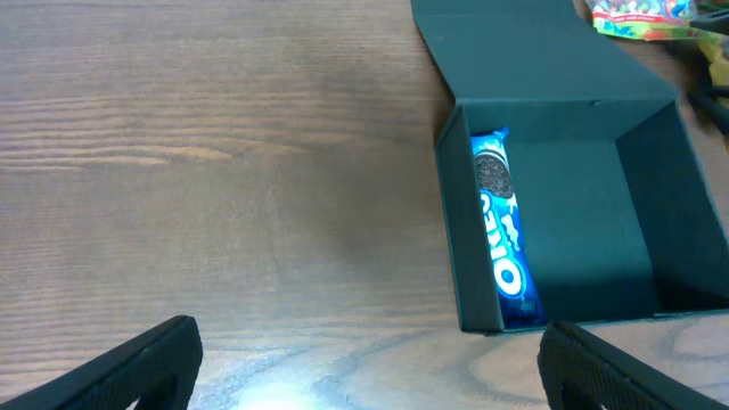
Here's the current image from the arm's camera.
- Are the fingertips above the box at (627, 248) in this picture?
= no
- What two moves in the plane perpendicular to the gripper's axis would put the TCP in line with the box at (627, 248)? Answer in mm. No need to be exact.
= right by 254 and down by 123
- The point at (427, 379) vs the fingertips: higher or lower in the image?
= lower
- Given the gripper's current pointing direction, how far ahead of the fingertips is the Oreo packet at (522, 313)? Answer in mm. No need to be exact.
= 157
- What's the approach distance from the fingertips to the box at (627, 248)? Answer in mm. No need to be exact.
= 233
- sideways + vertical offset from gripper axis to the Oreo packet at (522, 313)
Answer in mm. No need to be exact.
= right by 125 and down by 136
